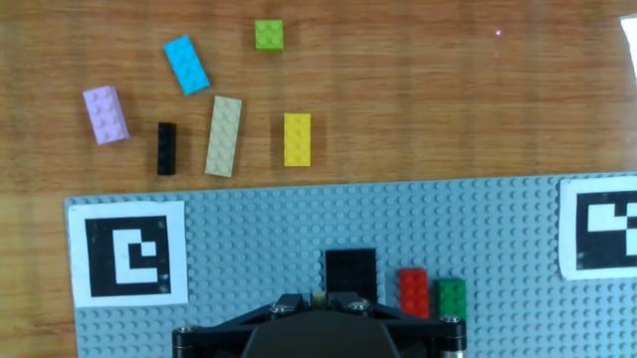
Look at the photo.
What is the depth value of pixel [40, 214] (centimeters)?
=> 28.2 centimeters
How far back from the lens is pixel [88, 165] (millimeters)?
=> 281 millimeters
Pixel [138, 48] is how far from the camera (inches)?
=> 10.8 inches
